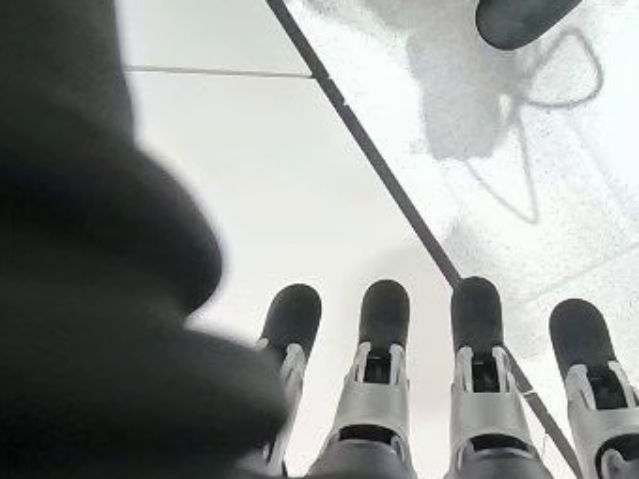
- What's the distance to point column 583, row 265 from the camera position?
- Approximately 54.7 centimeters.
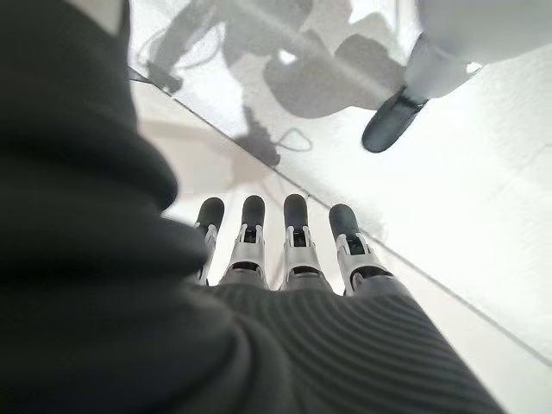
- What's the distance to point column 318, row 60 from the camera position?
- Approximately 50.1 centimeters.
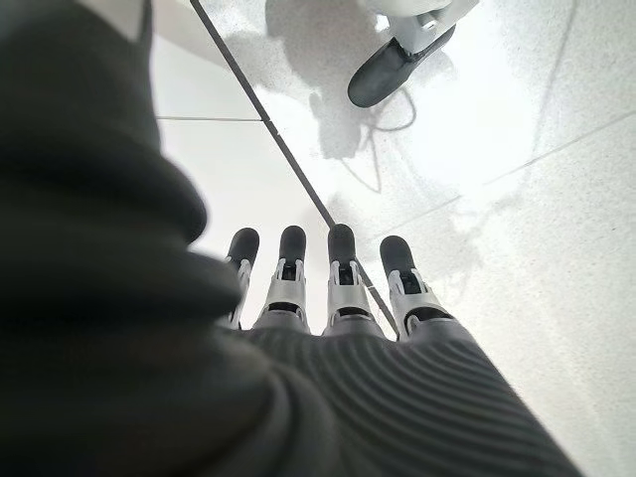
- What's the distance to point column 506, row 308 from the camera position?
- Approximately 56.5 centimeters.
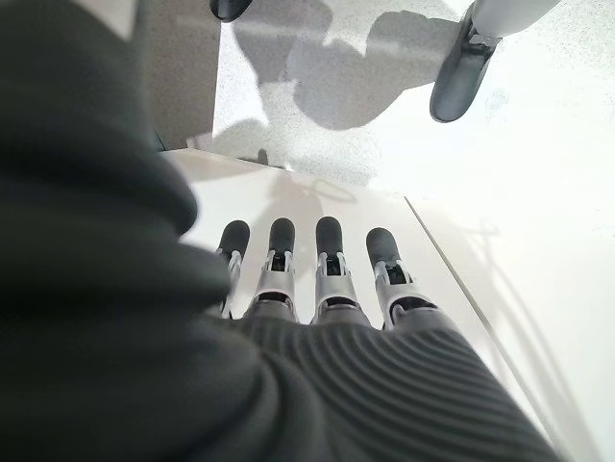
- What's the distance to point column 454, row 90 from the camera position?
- Approximately 45.2 centimeters.
